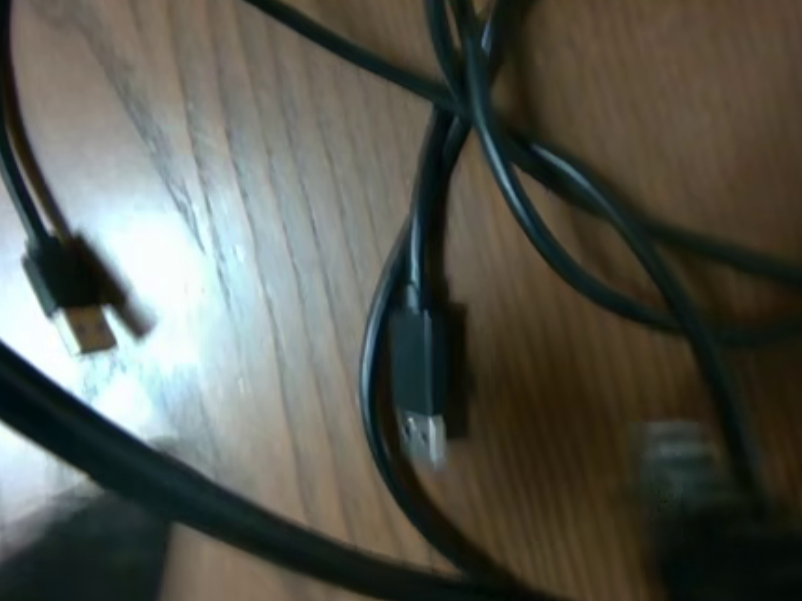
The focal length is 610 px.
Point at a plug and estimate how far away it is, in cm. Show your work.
Location: (60, 272)
Endpoints: (44, 240), (99, 350)
Size in pixels = √((99 - 44)² + (350 - 240)²) = 123 px
Physical size ≈ 3.3 cm
Distance = focal length · physical size / size in pixels = 610 · 3.3 / 123 = 16.4 cm
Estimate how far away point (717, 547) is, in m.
0.075
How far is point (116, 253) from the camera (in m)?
0.165
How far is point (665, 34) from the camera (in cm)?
15.0
